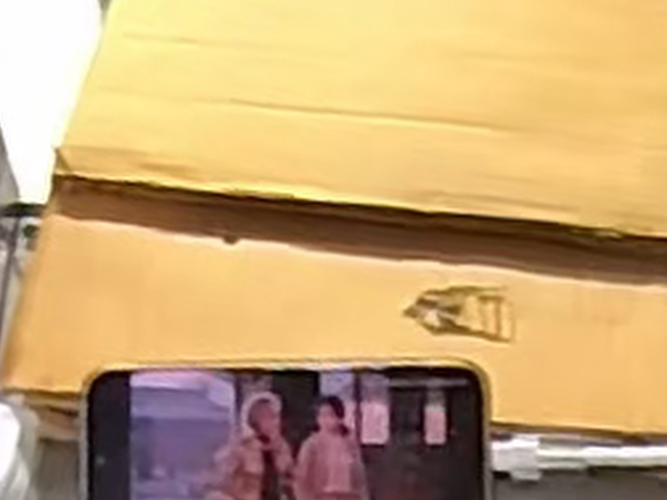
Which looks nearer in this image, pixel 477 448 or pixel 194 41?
pixel 477 448

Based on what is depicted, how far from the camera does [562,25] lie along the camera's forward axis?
2.238 ft

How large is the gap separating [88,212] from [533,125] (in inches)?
7.85

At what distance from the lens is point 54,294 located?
0.650 meters

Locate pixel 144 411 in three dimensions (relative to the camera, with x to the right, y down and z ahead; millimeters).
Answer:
(-74, 63, 596)

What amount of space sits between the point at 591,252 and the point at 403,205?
83 millimetres

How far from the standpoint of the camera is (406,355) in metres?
0.624

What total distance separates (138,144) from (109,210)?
0.106ft

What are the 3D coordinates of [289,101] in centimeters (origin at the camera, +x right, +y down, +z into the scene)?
(-2.0, -6.6, 68.1)

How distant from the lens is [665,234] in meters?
0.655

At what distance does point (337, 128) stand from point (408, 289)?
0.266ft

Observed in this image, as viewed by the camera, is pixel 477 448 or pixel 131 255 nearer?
pixel 477 448

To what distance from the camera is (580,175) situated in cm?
66.3

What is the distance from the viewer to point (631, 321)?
633 millimetres

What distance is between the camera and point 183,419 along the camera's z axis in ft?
1.958

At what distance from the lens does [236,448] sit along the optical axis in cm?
59.6

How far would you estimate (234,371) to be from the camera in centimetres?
60.3

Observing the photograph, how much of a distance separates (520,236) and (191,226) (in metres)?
0.143

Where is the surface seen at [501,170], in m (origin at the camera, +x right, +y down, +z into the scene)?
(0.073, -0.035, 0.667)

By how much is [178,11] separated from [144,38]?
2.0cm
